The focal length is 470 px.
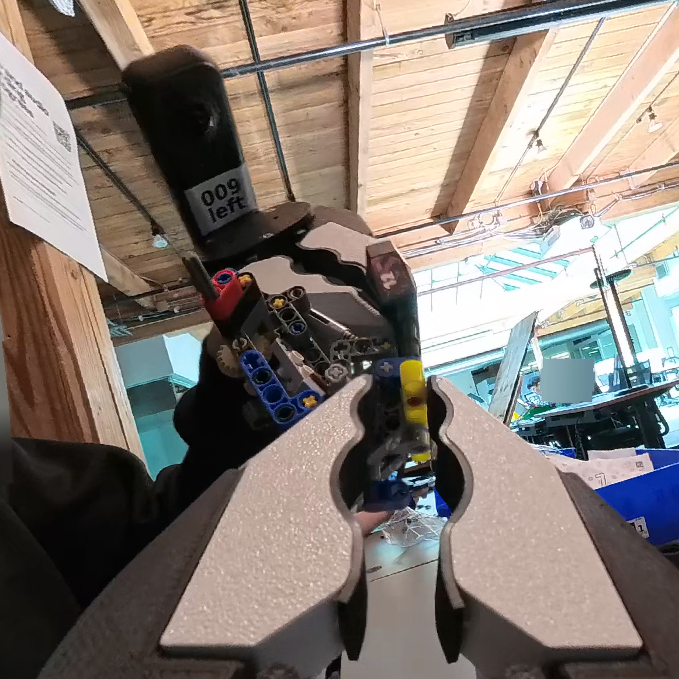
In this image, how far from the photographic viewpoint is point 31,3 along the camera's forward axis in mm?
2780

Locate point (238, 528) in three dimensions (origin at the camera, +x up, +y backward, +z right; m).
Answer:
(-0.033, -0.079, -0.017)

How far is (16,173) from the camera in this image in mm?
935

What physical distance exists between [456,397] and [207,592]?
0.07 m

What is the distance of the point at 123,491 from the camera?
395mm

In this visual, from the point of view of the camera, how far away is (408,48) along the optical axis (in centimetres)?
352.7

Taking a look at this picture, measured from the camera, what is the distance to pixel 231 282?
17.1 cm

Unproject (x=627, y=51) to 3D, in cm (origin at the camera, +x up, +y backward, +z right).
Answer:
(227.8, -402.6, 239.9)

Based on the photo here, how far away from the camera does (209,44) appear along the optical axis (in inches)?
126.17

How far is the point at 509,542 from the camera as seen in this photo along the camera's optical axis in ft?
0.23

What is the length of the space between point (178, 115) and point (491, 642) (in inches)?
10.44

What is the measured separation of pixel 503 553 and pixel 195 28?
3.54m

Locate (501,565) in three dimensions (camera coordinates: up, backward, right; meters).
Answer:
(-0.036, -0.066, 0.026)

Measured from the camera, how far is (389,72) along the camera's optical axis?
3.70 metres

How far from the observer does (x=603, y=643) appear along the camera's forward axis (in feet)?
0.17
